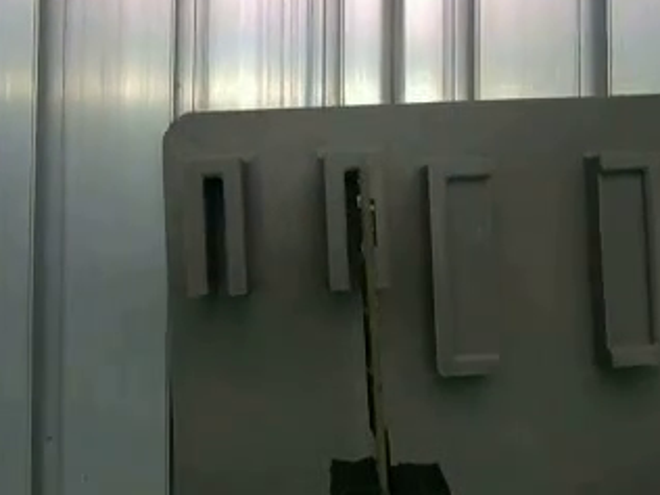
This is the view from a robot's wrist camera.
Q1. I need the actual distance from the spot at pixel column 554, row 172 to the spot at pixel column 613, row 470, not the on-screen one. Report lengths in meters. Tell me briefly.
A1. They're about 0.087 m apart.

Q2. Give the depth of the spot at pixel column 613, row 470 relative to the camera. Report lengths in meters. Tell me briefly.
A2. I'd estimate 0.241 m.

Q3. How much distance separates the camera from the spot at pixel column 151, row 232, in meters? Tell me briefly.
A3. The camera is 0.240 m from the spot at pixel column 151, row 232.

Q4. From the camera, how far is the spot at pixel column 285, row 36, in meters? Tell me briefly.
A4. Close to 0.239 m.

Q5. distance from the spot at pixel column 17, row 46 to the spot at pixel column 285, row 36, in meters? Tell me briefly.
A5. About 0.078 m.

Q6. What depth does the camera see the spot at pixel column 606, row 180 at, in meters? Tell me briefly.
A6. That's 0.229 m.

